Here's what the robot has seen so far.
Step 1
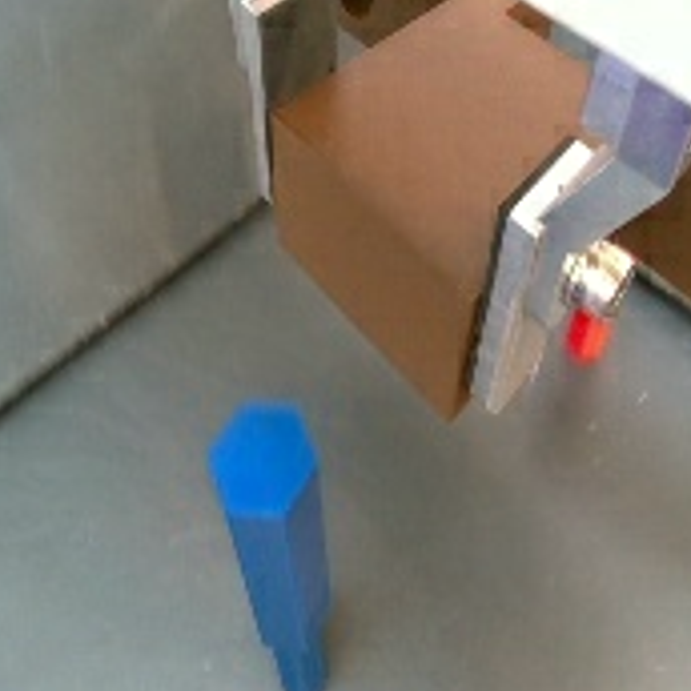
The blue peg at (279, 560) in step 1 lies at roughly 13.2 centimetres from the camera.
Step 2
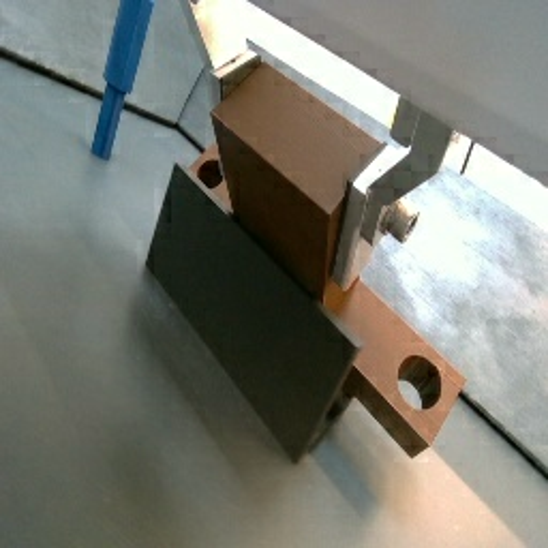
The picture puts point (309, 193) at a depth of 10.7 centimetres.
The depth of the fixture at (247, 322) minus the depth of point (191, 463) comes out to 3.8 centimetres.
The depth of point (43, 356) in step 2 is 11.6 centimetres.
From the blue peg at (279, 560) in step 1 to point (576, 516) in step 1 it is 14.0 centimetres.
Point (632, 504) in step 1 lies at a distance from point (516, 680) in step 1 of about 7.1 centimetres.
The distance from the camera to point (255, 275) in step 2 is 15.1 centimetres.
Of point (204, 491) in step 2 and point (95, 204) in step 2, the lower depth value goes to point (204, 491) in step 2.
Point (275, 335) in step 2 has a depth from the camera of 14.6 centimetres.
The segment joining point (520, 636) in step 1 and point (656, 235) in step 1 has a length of 10.6 centimetres.
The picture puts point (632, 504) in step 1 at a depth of 23.1 centimetres.
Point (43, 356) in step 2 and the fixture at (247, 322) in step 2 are 7.9 centimetres apart.
